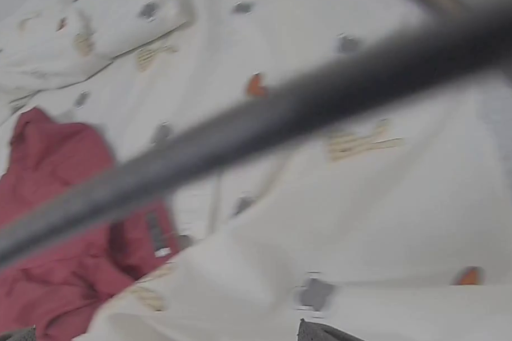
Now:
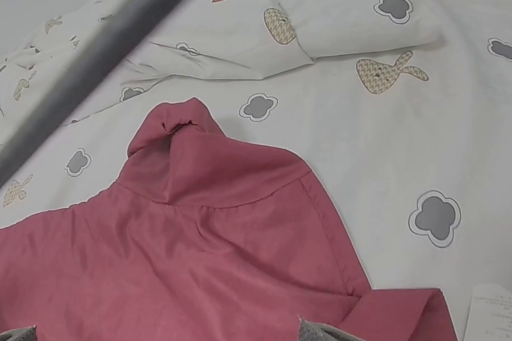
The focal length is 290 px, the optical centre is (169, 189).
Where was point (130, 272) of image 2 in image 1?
[20, 215]
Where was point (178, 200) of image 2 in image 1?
[39, 166]
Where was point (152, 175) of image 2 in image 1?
[23, 157]
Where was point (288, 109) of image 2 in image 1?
[96, 95]
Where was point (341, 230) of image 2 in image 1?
[110, 156]
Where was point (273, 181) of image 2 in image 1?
[80, 141]
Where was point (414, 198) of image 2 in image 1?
[150, 128]
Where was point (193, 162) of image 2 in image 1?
[38, 142]
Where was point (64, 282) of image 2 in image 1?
out of view
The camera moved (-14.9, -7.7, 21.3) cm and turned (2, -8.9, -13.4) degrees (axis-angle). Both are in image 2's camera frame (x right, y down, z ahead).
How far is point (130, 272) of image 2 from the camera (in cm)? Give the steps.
Match in image 1: (20, 215)
Lens distortion: too large to triangulate
Depth by eye ≈ 29.4 cm
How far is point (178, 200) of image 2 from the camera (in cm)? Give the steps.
Match in image 1: (39, 166)
Lens distortion: too large to triangulate
Depth by eye ≈ 30.3 cm
